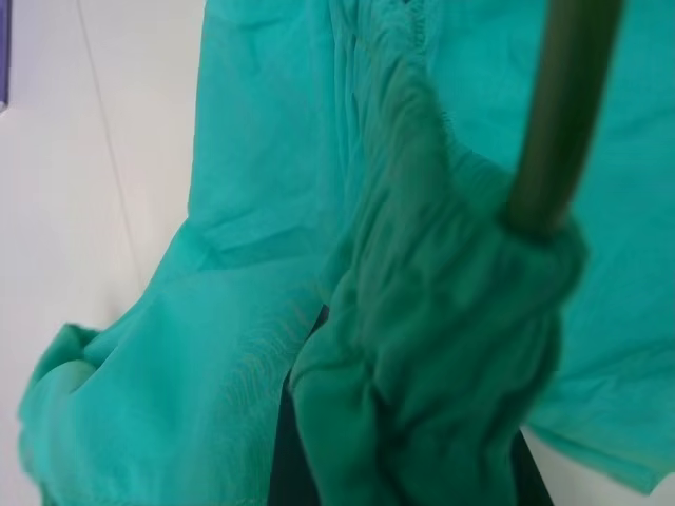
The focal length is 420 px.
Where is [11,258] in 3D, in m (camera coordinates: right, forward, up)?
(-0.234, 0.294, -0.002)

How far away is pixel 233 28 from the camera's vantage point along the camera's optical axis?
165mm

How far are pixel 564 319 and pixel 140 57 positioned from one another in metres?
0.285

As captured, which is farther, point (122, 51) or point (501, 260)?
point (122, 51)

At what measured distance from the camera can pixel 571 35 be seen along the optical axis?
89mm

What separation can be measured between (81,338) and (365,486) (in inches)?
7.13

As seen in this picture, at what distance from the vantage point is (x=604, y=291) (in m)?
0.116

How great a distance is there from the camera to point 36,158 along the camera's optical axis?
0.985 feet

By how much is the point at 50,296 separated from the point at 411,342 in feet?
0.920

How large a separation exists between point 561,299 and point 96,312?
0.253 metres

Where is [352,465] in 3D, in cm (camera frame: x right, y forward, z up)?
(0.2, 6.1, -3.1)

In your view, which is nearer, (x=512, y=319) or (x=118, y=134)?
(x=512, y=319)

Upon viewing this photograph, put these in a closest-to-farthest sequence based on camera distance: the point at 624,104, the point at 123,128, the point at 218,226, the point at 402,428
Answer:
1. the point at 402,428
2. the point at 624,104
3. the point at 218,226
4. the point at 123,128

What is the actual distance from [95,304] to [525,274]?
25.2cm

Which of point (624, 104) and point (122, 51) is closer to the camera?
point (624, 104)

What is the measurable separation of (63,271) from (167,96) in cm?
13.2

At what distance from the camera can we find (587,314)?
11.6 cm

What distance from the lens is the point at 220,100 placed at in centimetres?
16.9

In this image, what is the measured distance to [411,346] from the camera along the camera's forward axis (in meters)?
0.074

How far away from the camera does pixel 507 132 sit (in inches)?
5.22

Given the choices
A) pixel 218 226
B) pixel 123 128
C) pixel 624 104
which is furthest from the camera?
pixel 123 128

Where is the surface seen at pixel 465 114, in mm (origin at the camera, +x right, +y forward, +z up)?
(42, 134, 46)

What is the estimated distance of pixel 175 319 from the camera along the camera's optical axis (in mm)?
154
